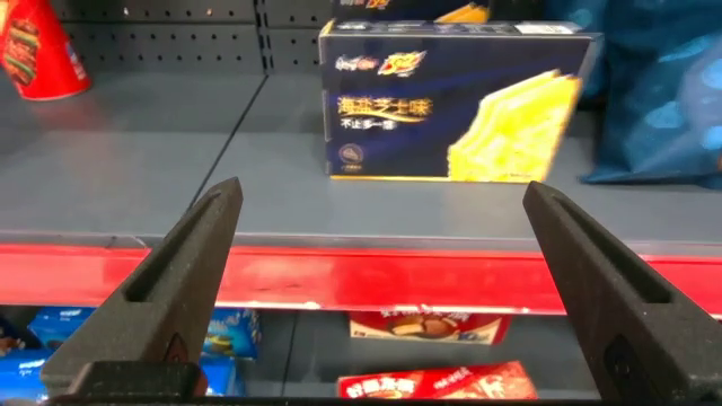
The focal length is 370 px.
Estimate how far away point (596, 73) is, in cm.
34.3
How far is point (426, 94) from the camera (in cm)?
24.0
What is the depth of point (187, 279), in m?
0.08
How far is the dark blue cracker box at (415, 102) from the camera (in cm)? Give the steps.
True size ≈ 16.6 cm
Edges: (324, 102), (575, 102)
Size in the image = 575 - 324 = 251 px
Depth = focal length * true size / size in the image = 370 * 16.6 / 251 = 24.5 cm
